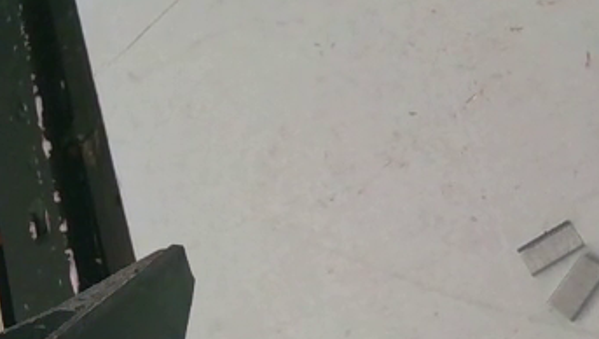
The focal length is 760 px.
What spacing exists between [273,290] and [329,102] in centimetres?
9.6

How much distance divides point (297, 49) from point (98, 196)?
13.4cm

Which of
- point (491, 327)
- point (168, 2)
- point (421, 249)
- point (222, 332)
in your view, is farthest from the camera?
point (168, 2)

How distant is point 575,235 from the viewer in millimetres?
310

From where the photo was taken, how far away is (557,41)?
1.104ft

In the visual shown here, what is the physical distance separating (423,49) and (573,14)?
73mm

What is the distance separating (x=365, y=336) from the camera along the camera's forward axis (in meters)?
0.338

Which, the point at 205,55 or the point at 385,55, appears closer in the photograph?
the point at 385,55

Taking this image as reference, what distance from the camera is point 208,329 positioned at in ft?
1.215

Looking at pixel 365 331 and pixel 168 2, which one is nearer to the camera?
pixel 365 331

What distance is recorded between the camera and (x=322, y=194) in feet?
1.196

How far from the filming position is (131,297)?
0.121 m

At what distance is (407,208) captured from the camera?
0.345 meters

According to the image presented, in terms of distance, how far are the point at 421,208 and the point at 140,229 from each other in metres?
0.149

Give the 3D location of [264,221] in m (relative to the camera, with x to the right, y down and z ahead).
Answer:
(-0.016, 0.025, 0.373)

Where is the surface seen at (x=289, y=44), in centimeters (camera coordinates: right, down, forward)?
(-0.4, -6.4, 39.4)

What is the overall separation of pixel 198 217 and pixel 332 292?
8.3 cm

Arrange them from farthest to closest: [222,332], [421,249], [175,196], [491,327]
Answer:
[175,196]
[222,332]
[421,249]
[491,327]

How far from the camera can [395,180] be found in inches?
13.81

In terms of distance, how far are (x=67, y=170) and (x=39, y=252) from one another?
0.047 metres

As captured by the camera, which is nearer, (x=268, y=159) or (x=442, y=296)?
(x=442, y=296)

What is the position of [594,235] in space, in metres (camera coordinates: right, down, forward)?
(0.126, 0.028, 0.308)

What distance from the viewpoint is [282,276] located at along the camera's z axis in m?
0.362
